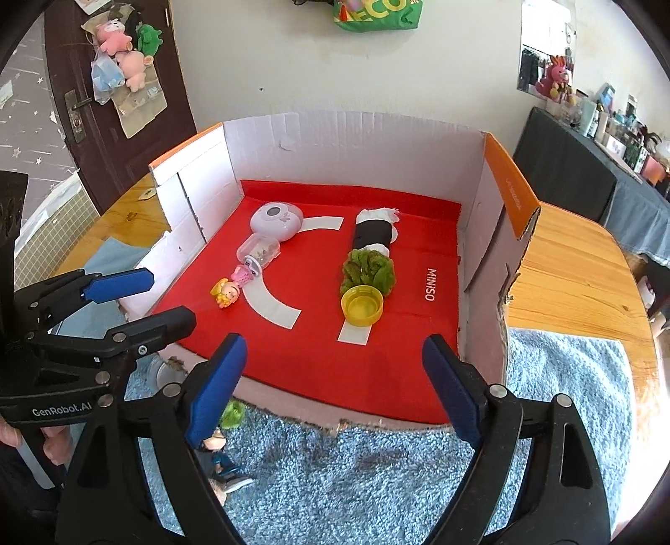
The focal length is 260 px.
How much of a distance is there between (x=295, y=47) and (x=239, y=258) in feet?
3.925

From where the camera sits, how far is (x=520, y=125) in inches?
32.75

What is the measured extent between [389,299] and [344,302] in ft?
0.119

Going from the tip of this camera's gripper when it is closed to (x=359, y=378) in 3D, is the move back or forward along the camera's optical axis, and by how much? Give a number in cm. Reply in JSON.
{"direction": "forward", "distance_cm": 2.4}

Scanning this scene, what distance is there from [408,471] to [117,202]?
655 mm

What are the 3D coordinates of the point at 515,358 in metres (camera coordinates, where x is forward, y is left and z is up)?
(0.147, -0.134, -0.066)

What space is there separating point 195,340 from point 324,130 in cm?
22.3

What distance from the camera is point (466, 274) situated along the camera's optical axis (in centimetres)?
20.0

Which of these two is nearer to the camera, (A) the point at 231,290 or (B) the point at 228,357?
(B) the point at 228,357

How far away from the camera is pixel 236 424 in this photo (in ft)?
0.440

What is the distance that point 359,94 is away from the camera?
3.262 ft

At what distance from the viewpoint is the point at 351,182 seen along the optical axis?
260 mm

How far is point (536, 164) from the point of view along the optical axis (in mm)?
773

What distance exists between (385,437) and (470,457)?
2.35 inches

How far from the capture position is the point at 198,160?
22.5 cm

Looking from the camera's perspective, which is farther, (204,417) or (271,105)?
(271,105)

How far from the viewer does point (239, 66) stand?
38.21 inches

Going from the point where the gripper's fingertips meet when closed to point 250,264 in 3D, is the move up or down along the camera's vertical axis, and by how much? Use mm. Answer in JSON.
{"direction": "up", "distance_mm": 39}

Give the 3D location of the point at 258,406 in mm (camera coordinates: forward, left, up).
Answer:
(104, 35, -64)

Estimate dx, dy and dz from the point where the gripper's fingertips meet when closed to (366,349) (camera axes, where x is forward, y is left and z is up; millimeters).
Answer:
(40, -22, -19)

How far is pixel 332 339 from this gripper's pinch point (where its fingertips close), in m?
0.050

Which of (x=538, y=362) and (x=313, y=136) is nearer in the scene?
(x=538, y=362)

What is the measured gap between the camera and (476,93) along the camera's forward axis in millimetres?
815

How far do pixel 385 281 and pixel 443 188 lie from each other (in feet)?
0.381

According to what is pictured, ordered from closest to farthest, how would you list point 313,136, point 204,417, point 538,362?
point 204,417 → point 538,362 → point 313,136

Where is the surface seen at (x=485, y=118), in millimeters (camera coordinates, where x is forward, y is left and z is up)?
(885, -696, 679)

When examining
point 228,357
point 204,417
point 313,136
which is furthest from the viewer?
point 313,136
